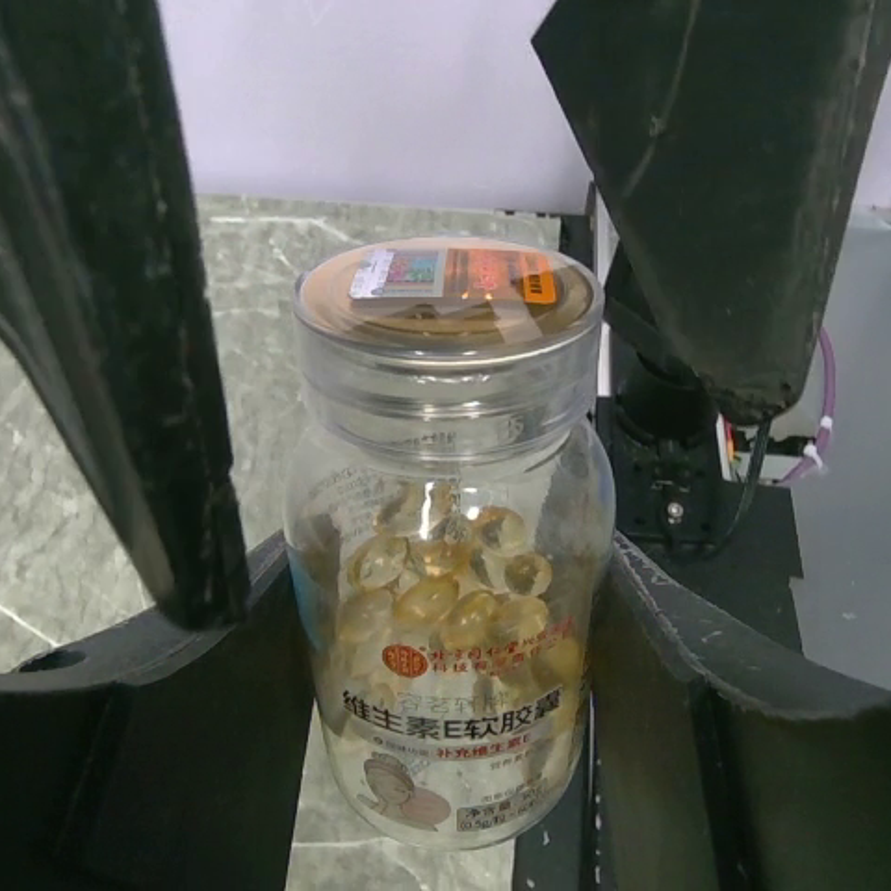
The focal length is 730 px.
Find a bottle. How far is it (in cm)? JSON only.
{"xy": [450, 505], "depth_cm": 9.4}
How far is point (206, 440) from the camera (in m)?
0.053
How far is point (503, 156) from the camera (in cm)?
66.6
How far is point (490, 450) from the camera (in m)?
0.090
